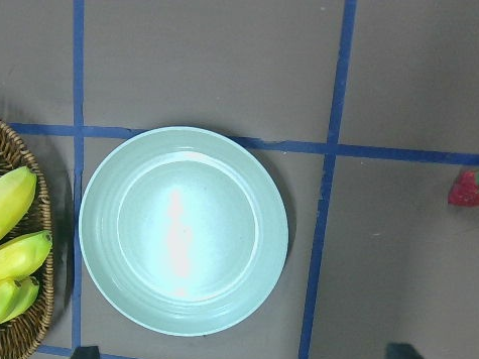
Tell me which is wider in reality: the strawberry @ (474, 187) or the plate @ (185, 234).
The plate

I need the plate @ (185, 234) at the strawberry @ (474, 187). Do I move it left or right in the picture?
Right

